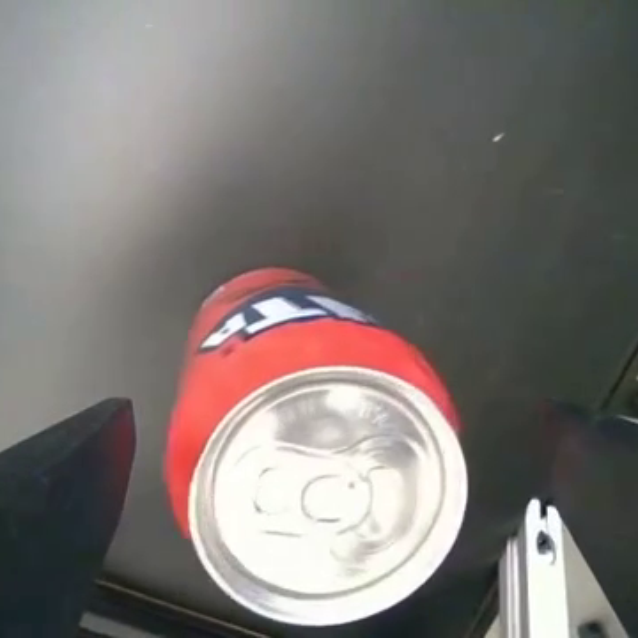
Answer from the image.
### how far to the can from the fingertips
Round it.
0.01 metres

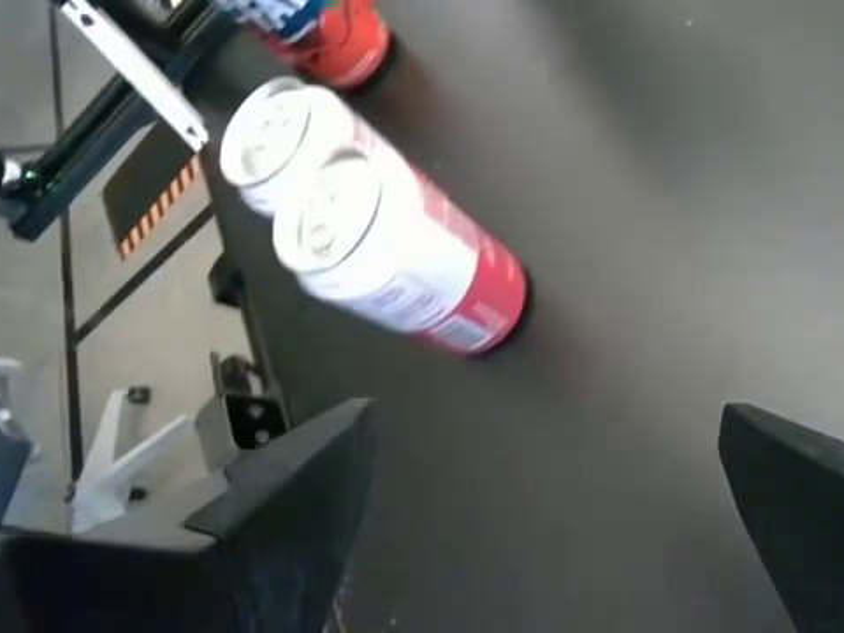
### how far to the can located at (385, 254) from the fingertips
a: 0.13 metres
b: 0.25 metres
a

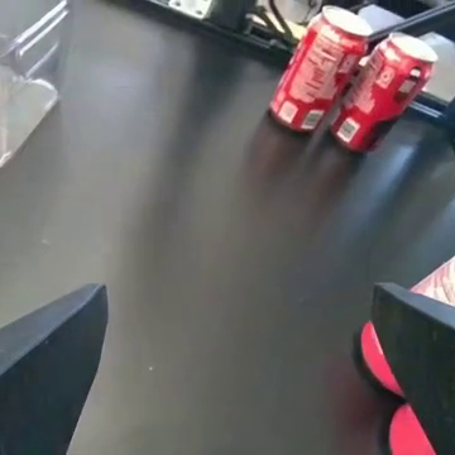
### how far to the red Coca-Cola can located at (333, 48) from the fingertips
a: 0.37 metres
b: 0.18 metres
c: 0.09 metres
a

